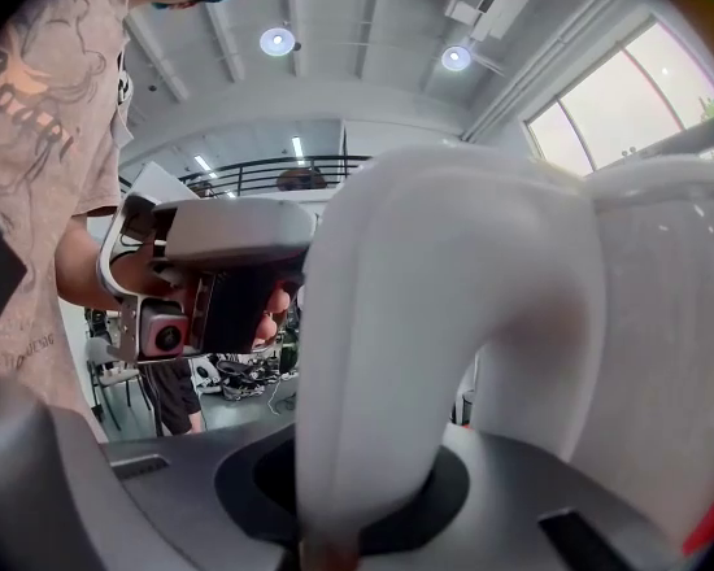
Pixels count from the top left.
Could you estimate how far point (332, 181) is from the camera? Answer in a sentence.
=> The camera is 3.04 m from point (332, 181).
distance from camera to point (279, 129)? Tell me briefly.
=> Close to 3.33 m.
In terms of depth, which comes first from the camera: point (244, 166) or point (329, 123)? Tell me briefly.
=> Point (244, 166), by the look of it.
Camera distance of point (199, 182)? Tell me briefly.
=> Somewhere near 2.74 m.
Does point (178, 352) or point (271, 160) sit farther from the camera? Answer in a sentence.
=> My answer is point (271, 160).
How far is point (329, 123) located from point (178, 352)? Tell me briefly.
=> roughly 4.63 m
